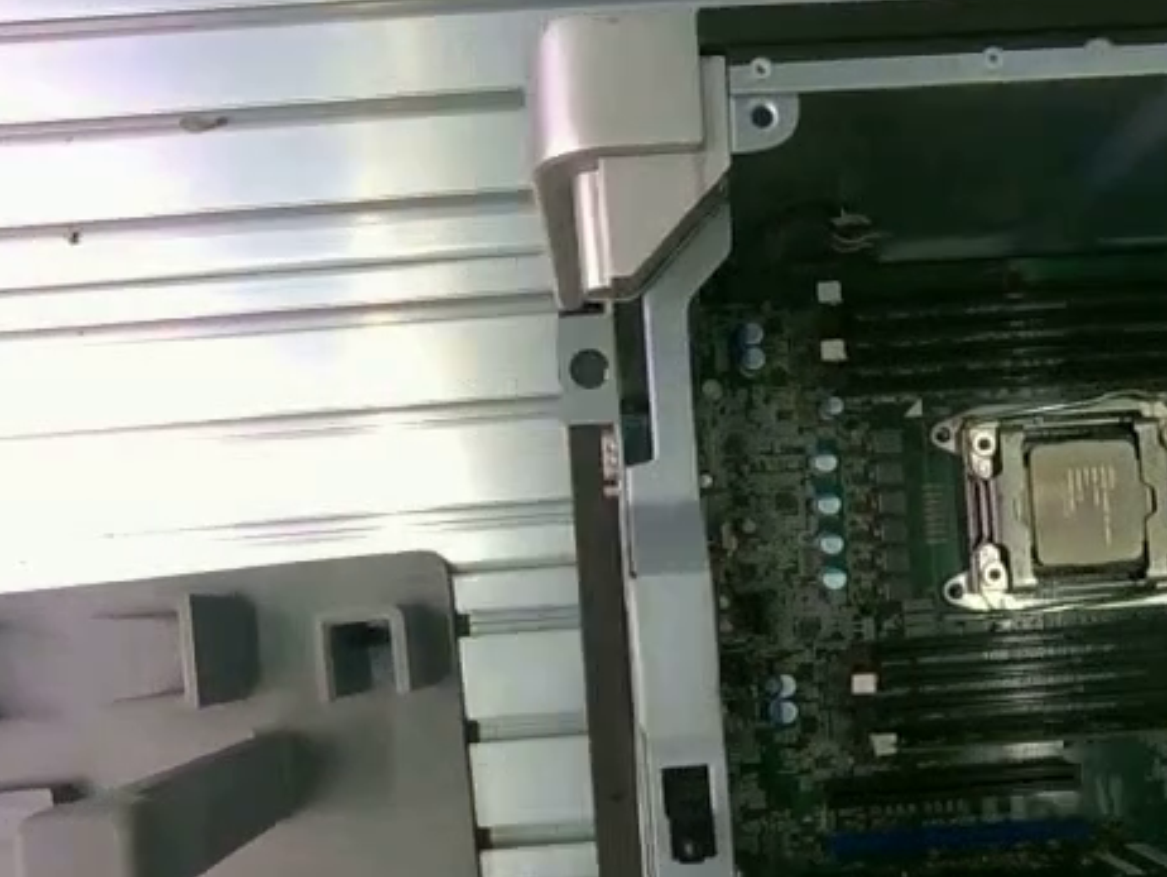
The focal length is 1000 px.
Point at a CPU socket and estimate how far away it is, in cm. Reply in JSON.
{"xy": [1079, 489], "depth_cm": 35.3}
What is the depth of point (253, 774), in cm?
32.6
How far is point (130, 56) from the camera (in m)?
0.377
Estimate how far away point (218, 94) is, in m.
0.377
